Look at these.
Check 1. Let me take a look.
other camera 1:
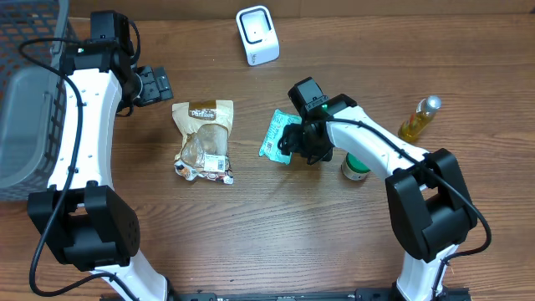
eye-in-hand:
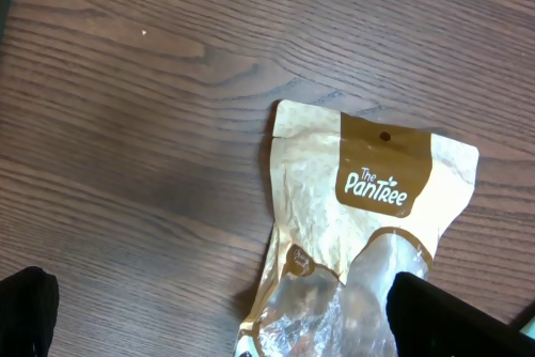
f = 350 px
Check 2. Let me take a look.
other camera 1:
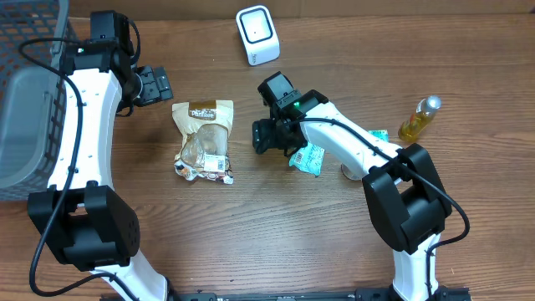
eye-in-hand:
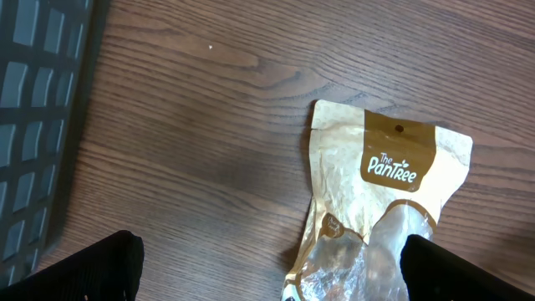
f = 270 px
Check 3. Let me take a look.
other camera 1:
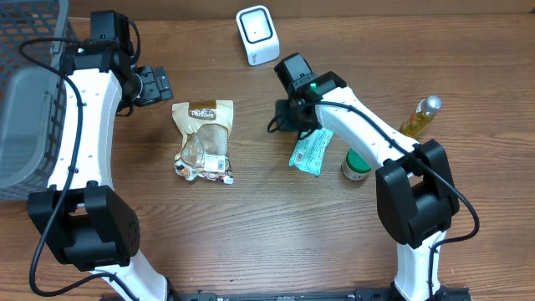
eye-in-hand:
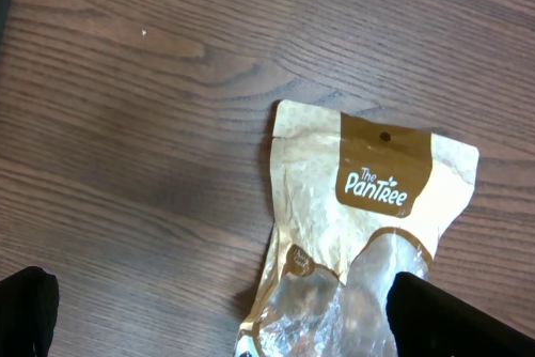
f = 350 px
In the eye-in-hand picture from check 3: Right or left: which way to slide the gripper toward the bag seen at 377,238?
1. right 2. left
1. right
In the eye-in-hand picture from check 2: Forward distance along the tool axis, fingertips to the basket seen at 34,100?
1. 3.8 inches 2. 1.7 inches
1. 3.8 inches
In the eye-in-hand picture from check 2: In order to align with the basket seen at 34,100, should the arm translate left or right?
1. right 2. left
2. left
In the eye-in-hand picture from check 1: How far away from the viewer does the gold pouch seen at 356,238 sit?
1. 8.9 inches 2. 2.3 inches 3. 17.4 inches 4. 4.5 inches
1. 8.9 inches
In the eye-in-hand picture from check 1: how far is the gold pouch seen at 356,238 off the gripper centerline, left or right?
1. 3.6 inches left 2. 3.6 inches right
2. 3.6 inches right
